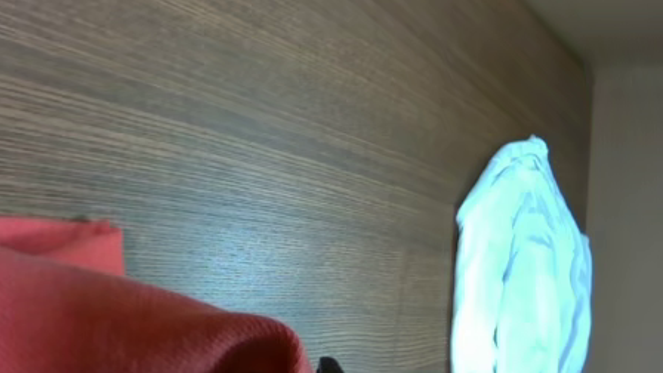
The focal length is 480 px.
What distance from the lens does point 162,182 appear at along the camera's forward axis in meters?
0.235

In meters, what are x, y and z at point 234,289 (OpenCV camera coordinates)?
(-0.055, 0.058, 0.265)

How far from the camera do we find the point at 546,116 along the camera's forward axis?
24.55 inches

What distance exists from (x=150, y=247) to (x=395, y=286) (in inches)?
8.32

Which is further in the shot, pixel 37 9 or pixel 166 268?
pixel 166 268

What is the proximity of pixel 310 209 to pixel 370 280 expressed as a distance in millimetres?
84

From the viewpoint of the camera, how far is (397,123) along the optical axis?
385 mm

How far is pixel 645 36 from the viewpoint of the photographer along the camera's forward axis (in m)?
0.632

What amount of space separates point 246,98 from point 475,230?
282 mm

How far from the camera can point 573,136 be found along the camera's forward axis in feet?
2.286

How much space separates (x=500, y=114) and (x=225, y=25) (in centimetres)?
35.2

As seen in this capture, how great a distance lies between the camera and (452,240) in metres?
0.447

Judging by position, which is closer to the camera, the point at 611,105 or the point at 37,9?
the point at 37,9

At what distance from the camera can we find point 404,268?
391 mm

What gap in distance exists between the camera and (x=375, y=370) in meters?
0.359

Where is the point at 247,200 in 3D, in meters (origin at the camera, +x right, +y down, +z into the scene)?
(-0.048, 0.008, 0.274)

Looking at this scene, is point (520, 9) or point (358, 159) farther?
point (520, 9)

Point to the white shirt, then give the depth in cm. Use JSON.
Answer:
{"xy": [521, 299], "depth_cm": 54.6}
